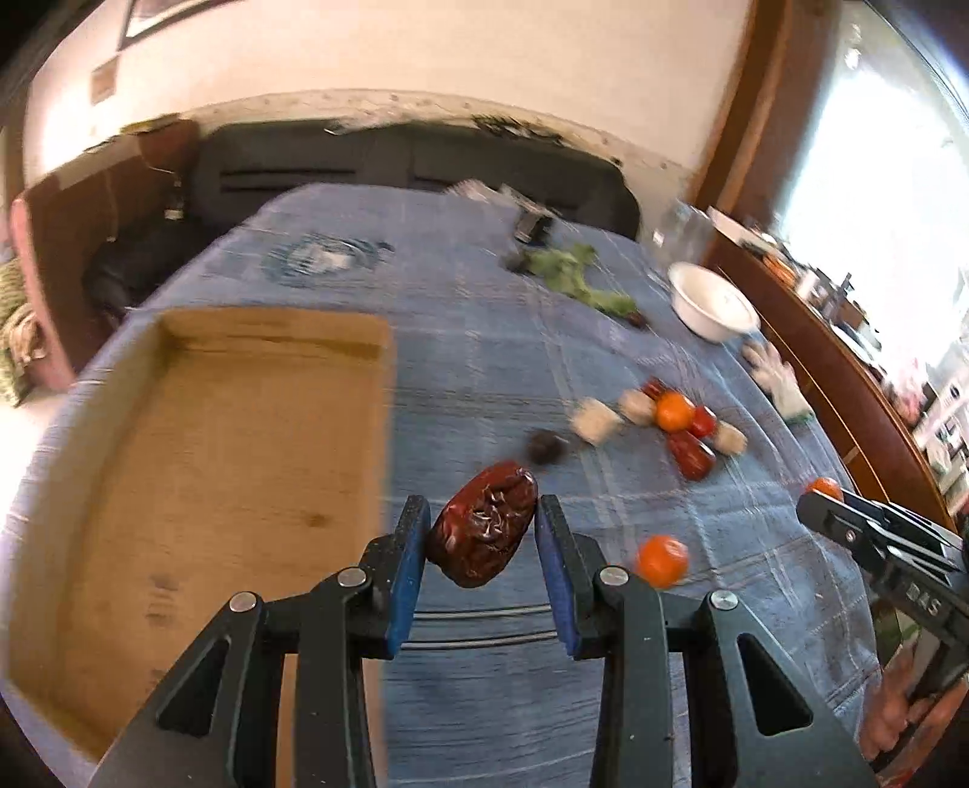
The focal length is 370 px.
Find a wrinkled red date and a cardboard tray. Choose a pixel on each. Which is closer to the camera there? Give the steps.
Wrinkled red date: pixel (483, 534), depth ~ 10.1 cm
Cardboard tray: pixel (231, 461), depth ~ 18.4 cm
Compare the depths: 10.1 < 18.4
Closer to the camera: wrinkled red date
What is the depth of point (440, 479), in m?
0.219
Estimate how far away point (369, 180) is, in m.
1.105
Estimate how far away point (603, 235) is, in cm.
64.4
